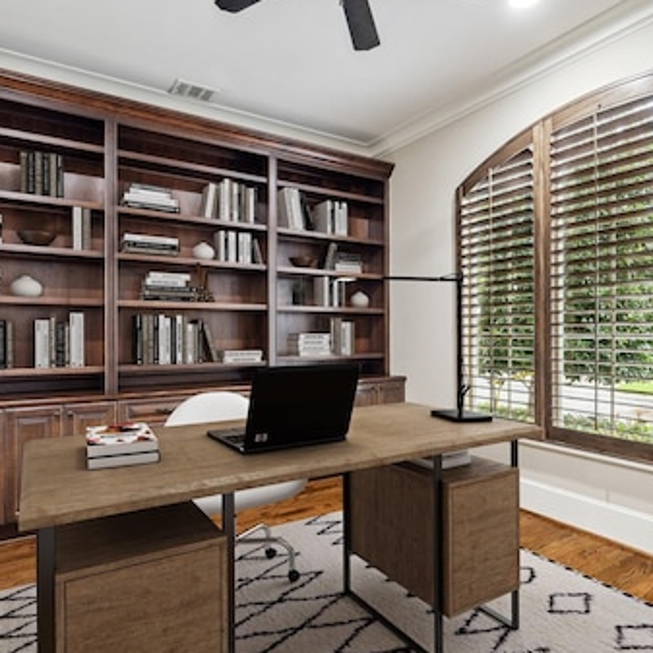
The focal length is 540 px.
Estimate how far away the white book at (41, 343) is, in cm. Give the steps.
Endpoints: (41, 318), (41, 369)
Actual size ~ 29.1 cm
Size in pixels = 369 - 318 = 51 px
Distance from the camera = focal length * actual size / size in pixels = 540 * 29.1 / 51 = 308.1 cm
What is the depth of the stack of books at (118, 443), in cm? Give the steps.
Endpoints: (85, 448), (158, 442)
Actual size ~ 19.9 cm
Size in pixels = sqrt((158 - 85)**2 + (448 - 442)**2) = 73 px
Distance from the camera = focal length * actual size / size in pixels = 540 * 19.9 / 73 = 147.2 cm
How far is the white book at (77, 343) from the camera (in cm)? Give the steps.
Endpoints: (75, 311), (76, 368)
Actual size ~ 33.3 cm
Size in pixels = sqrt((76 - 75)**2 + (368 - 311)**2) = 57 px
Distance from the camera = focal length * actual size / size in pixels = 540 * 33.3 / 57 = 315.5 cm
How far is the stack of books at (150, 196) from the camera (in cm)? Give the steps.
Endpoints: (122, 194), (179, 202)
Actual size ~ 36.1 cm
Size in pixels = sqrt((179 - 122)**2 + (202 - 194)**2) = 58 px
Distance from the camera = focal length * actual size / size in pixels = 540 * 36.1 / 58 = 336.1 cm
